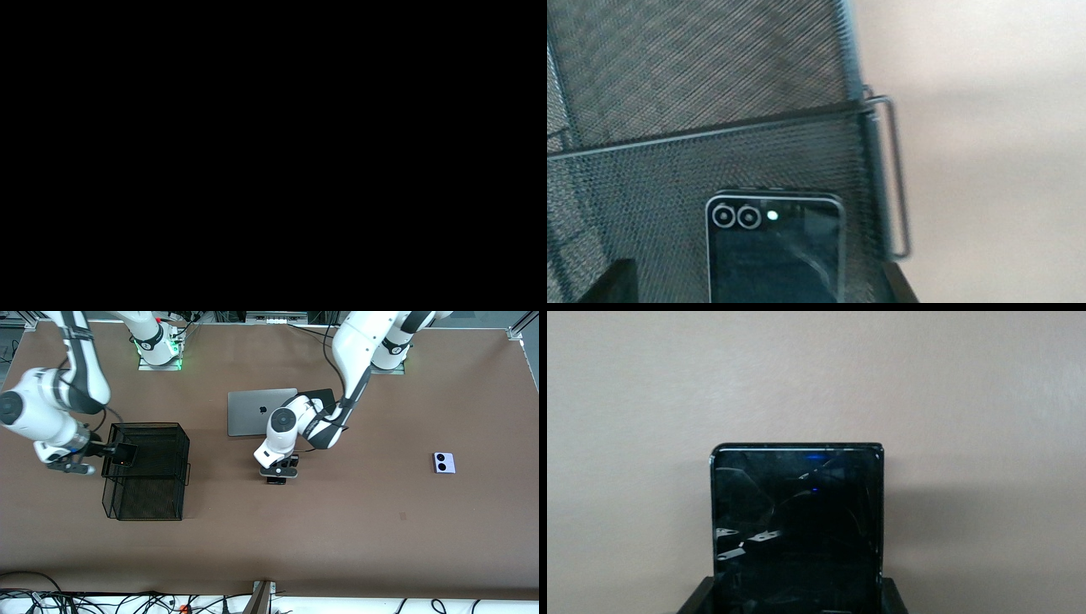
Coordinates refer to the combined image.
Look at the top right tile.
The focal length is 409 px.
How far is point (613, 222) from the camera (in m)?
0.24
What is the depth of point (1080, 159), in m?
0.34
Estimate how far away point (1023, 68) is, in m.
0.33
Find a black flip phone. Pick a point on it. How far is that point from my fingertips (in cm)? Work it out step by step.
Where the fingertips would meet: at (760, 272), depth ~ 16.4 cm
Black flip phone: at (776, 264), depth ~ 21.5 cm
Forward = object depth - fingertip depth = 21.5 - 16.4 = 5.1 cm
Right of the fingertips ~ 0.5 cm
Down from the fingertips ~ 1.5 cm
Straight-line distance = sqrt(forward**2 + right**2 + down**2) = sqrt(5.1**2 + 0.5**2 + 1.5**2) = 5.3 cm
